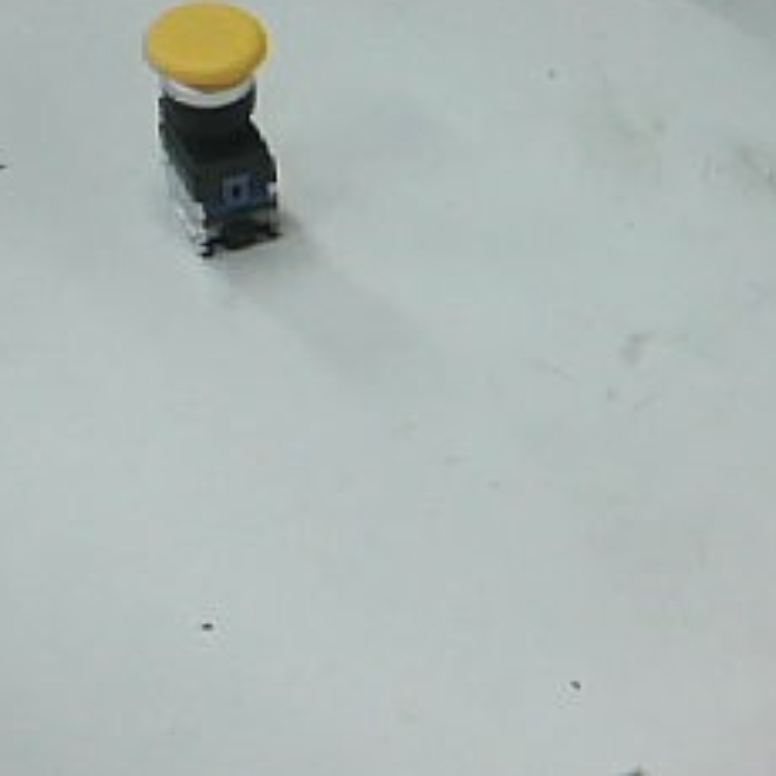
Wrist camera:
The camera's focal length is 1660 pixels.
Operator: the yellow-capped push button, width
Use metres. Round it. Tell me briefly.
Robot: To grasp the yellow-capped push button, the gripper must open about 0.04 meters.
